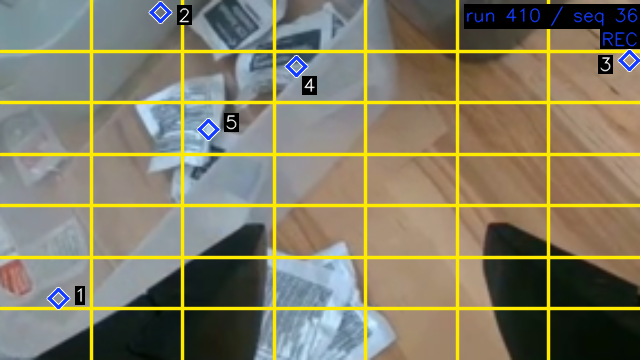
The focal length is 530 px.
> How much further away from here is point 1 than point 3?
Depth difference is 6.9 cm.
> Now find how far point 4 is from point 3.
About 14.6 cm apart.
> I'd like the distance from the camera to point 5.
The depth is 26.6 cm.
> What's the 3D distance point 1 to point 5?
Roughly 12.2 cm in a straight line.
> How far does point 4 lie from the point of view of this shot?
Somewhere near 25.6 cm.
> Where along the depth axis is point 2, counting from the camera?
Around 28.6 cm.
